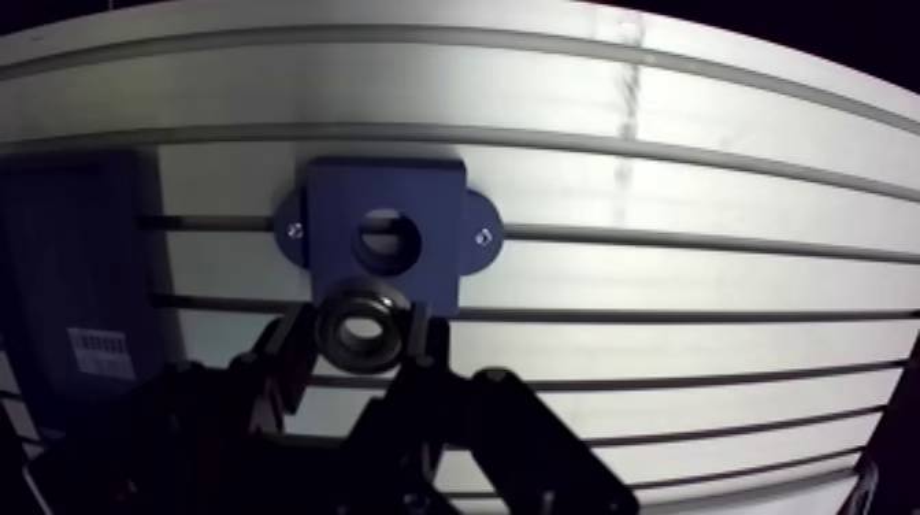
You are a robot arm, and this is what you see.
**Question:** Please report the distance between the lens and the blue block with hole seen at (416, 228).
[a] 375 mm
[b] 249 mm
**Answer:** b

